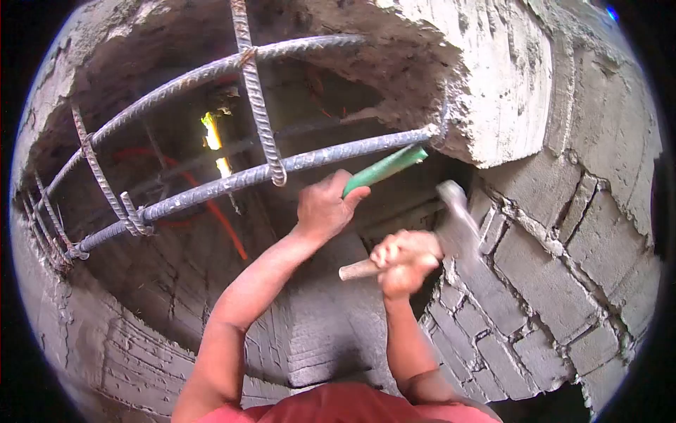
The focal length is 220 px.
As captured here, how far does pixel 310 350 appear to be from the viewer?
5.891 feet

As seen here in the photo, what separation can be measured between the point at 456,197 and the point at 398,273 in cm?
14.0

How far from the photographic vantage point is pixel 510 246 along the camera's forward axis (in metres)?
0.45

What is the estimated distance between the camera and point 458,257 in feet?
2.35

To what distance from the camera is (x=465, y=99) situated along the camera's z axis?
0.18 m

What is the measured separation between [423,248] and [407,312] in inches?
5.18

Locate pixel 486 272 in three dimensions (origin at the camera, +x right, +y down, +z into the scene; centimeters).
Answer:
(48.9, 21.7, 57.3)

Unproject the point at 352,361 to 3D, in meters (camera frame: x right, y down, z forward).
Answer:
(0.108, 1.338, 1.520)

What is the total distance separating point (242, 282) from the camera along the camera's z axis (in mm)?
324

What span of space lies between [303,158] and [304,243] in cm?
18.0

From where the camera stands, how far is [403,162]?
281 mm

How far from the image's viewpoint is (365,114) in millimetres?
301

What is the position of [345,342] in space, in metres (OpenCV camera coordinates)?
(0.052, 1.334, 1.837)

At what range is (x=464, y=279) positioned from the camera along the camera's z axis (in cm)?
70.1

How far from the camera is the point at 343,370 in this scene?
1.44 m
